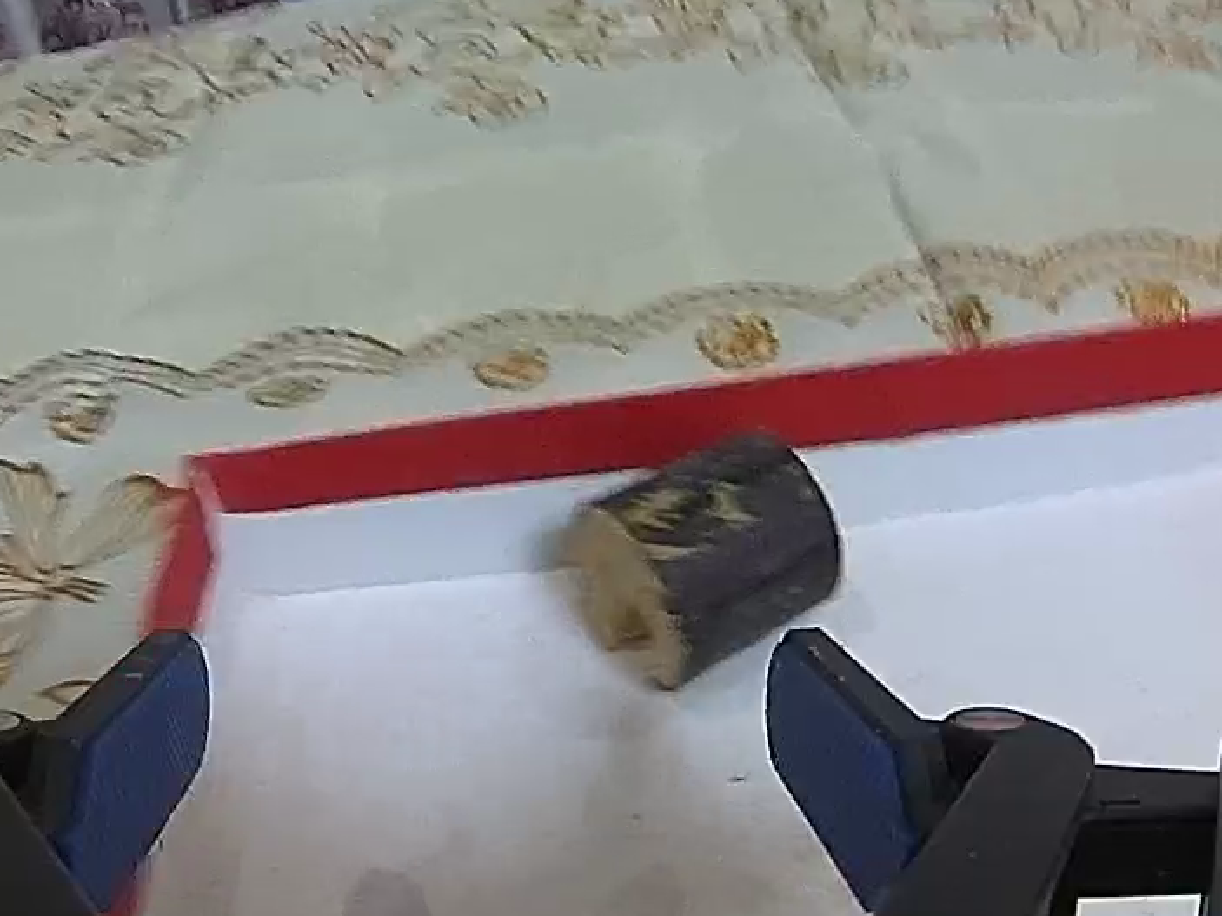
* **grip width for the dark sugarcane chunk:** 0.032 metres.
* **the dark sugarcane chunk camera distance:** 0.199 metres.
